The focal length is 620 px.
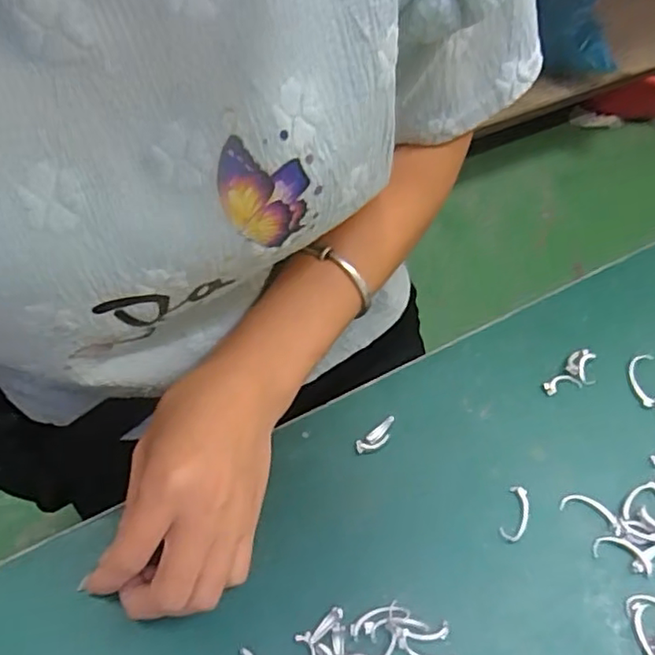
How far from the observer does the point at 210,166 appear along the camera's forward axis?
0.774 ft

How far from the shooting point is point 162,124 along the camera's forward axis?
0.23 metres

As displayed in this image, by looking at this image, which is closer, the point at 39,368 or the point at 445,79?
the point at 39,368

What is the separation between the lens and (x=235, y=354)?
0.33 metres

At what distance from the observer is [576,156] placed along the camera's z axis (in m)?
1.58

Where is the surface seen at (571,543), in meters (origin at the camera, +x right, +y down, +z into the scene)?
(0.131, 0.116, 0.334)

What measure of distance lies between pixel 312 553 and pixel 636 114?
1.57m

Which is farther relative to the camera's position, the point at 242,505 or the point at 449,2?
the point at 242,505

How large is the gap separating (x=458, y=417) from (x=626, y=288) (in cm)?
14.9

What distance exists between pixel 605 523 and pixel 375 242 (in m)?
0.20

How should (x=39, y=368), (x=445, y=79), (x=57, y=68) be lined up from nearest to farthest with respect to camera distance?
1. (x=57, y=68)
2. (x=39, y=368)
3. (x=445, y=79)

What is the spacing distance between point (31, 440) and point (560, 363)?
393mm

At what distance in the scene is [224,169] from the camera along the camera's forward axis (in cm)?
23.7

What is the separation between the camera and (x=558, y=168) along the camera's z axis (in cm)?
155.8

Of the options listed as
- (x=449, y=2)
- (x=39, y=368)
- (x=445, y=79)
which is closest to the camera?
(x=449, y=2)

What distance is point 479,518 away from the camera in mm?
332

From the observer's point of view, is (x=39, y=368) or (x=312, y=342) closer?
(x=39, y=368)

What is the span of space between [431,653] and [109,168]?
263 millimetres

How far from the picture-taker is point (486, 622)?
1.018 feet

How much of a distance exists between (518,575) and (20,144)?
11.83 inches

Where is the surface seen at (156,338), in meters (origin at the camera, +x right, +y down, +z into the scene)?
(-0.092, 0.006, 0.335)

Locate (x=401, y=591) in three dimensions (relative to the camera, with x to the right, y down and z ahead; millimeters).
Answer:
(37, 132, 309)

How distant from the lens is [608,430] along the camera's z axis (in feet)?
1.20
